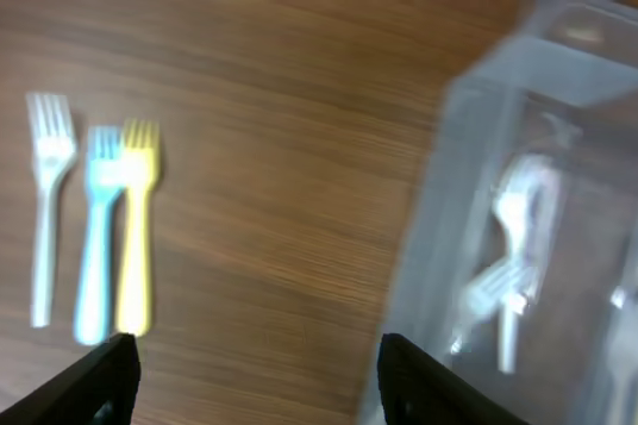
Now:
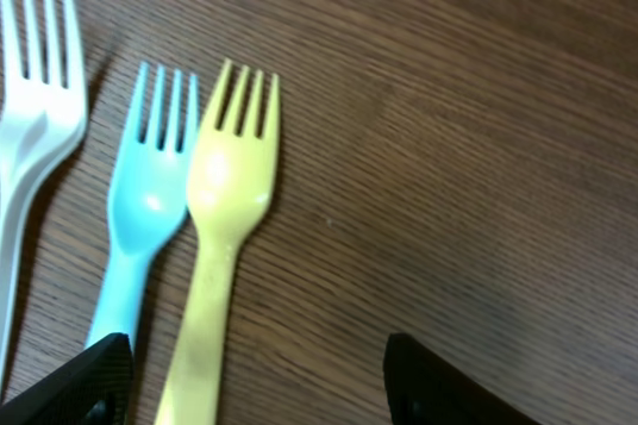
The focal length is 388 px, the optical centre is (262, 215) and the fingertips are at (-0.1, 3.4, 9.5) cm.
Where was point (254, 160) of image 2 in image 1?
[149, 157]
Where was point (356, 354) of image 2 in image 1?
[212, 238]
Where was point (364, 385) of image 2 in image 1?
[219, 252]
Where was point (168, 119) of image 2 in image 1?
[111, 146]
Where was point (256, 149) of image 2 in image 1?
[150, 153]
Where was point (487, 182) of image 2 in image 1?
[253, 153]
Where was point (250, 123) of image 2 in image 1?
[146, 143]
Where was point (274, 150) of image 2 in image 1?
[158, 152]
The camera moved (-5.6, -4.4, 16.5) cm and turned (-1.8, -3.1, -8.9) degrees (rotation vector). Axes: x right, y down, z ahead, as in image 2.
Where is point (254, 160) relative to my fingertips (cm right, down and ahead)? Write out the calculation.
Match in image 1: (149, 157)
Lens distortion: small
With the camera's turn undone = (149, 157) rotated by (1.8, 3.1, 8.9) degrees = (182, 130)
Disparity in x = 182 - 254 = -72 px
Pixels from centre = 182 - 262 = -80 px
Depth = (focal length × move right - pixels from centre × move ahead) / disparity = (388 × (-5.6) - (-80) × 16.5) / (-72) = (-2172.8 - (-1320)) / (-72) = -852.8 / (-72) = 11.8 cm
Right of the camera = (x - centre x) × depth / focal length = (254 - 262) × 11.8 / 388 = -0.2 cm
Down from the camera = (y - centre y) × depth / focal length = (160 - 215) × 11.8 / 388 = -1.7 cm
Offset = (right, down, depth) - fingertips = (-0.2, -1.7, 11.8) - (-0.1, 3.4, 9.5) = (-0.1, -5.1, 2.3) cm
Would the fingertips close on that exact spot? no
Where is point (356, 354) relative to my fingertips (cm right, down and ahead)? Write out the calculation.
Match in image 1: (212, 238)
Lens distortion: small
With the camera's turn undone = (212, 238) rotated by (1.8, 3.1, 8.9) degrees = (231, 219)
Disparity in y = 219 - 354 = -135 px
Pixels from centre = 219 - 215 = 4 px
Depth = (focal length × move down - pixels from centre × move ahead) / disparity = (388 × (-4.4) - 4 × 16.5) / (-135) = (-1707.2 - 66) / (-135) = -1773.2 / (-135) = 13.1 cm
Right of the camera = (x - centre x) × depth / focal length = (356 - 262) × 13.1 / 388 = 3.2 cm
Down from the camera = (y - centre y) × depth / focal length = (354 - 215) × 13.1 / 388 = 4.7 cm
Offset = (right, down, depth) - fingertips = (3.2, 4.7, 13.1) - (-0.1, 3.4, 9.5) = (3.3, 1.3, 3.6) cm
Would the fingertips close on that exact spot? no
